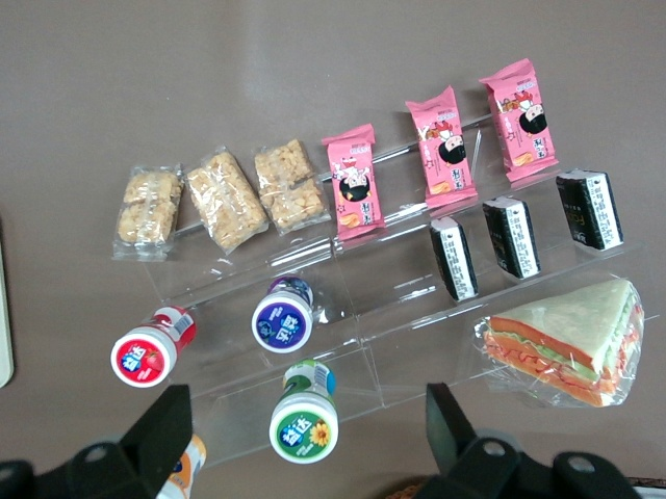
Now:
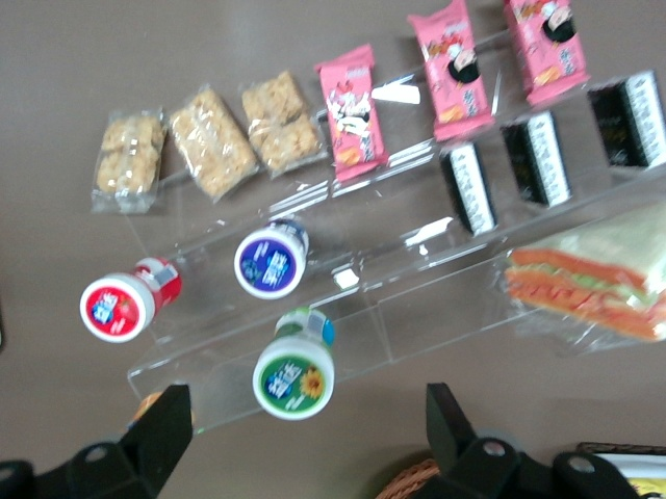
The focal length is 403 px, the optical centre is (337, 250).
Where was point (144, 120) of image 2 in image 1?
[163, 176]
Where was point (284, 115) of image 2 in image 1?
[292, 179]
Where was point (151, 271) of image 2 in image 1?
[171, 321]
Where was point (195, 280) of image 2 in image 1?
[202, 319]
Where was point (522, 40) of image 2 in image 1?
[503, 127]
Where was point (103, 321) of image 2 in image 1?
[131, 370]
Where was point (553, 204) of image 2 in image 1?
[525, 276]
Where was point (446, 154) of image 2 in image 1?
[437, 231]
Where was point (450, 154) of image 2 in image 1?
[440, 232]
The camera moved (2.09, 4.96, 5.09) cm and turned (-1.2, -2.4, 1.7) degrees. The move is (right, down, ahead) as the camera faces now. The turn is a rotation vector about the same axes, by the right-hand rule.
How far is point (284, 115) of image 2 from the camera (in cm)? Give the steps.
Match in image 1: (292, 179)
Lens distortion: small
Corrected for the turn = (292, 179) rotated by (1.2, 2.4, -1.7) degrees = (307, 172)
Parallax in y = 172 − 115 = 57 px
Pixels from centre = 172 − 250 = -78 px
Depth = (focal length × move down − pixels from centre × move ahead) ÷ parallax = (403 × 4.96 − (-78) × 5.09) ÷ 57 = (1998.88 − (-397.02)) ÷ 57 = 2395.9 ÷ 57 = 42.0 cm
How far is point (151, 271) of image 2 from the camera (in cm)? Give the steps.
Match in image 1: (171, 321)
Lens distortion: small
Corrected for the turn = (171, 321) rotated by (1.2, 2.4, -1.7) degrees = (193, 316)
Parallax in y = 316 − 271 = 45 px
Pixels from centre = 316 − 250 = 66 px
Depth = (focal length × move down − pixels from centre × move ahead) ÷ parallax = (403 × 4.96 − 66 × 5.09) ÷ 45 = (1998.88 − 335.94) ÷ 45 = 1662.94 ÷ 45 = 37.0 cm
